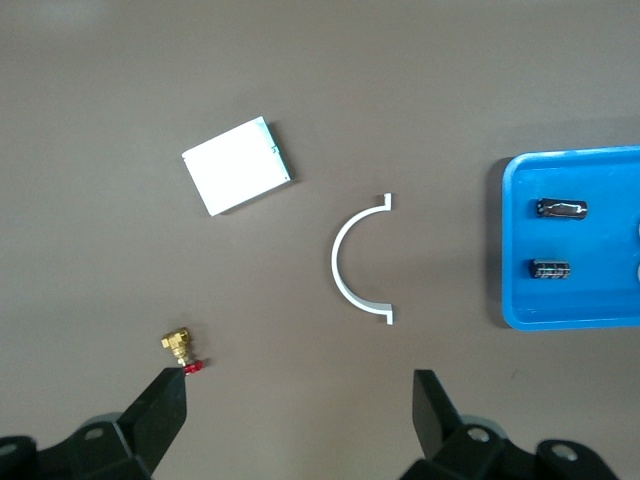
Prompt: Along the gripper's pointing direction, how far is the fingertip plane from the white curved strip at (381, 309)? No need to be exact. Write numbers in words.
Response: forty-three centimetres

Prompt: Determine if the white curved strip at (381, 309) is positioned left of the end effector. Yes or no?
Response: no

